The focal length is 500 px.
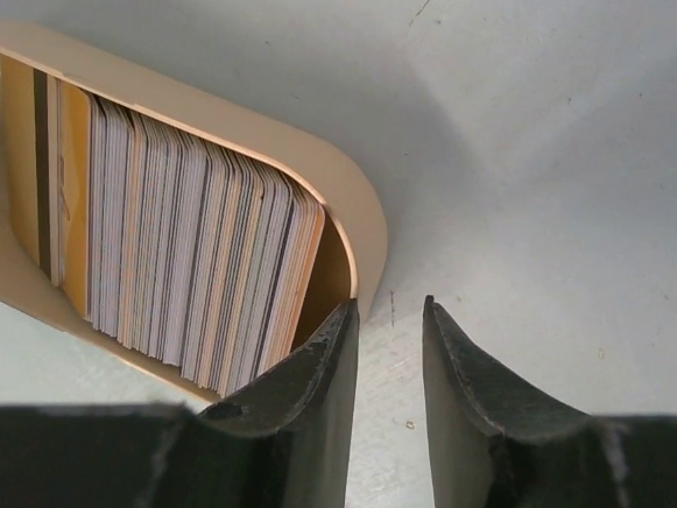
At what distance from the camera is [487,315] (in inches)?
7.25

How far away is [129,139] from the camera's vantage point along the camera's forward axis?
0.527 ft

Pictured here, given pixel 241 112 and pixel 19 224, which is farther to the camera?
pixel 19 224

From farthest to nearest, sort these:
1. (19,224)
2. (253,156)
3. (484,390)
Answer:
1. (19,224)
2. (253,156)
3. (484,390)

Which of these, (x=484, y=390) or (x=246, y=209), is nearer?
(x=484, y=390)

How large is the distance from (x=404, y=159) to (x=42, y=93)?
0.418 ft

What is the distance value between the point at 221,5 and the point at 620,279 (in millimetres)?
166

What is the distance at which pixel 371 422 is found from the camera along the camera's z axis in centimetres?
22.5

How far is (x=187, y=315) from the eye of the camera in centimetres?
17.9

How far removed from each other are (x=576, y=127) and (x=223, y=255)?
0.385 feet

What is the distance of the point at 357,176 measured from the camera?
0.171m

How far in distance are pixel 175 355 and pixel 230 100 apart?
0.096 meters

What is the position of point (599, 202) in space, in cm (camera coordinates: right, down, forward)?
(8.5, -1.7, 15.4)

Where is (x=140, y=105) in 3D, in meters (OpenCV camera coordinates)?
(-0.056, -0.042, 0.149)

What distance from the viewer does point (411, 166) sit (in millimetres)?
174

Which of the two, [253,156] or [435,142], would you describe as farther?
[435,142]

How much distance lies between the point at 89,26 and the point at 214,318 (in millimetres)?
125

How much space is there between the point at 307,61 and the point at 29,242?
0.465 ft

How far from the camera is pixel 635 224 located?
15.2 cm

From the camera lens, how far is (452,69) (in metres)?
0.157

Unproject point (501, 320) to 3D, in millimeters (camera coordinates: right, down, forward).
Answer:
(61, 25, 183)

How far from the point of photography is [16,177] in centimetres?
21.7

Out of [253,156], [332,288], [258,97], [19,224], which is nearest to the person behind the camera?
[253,156]
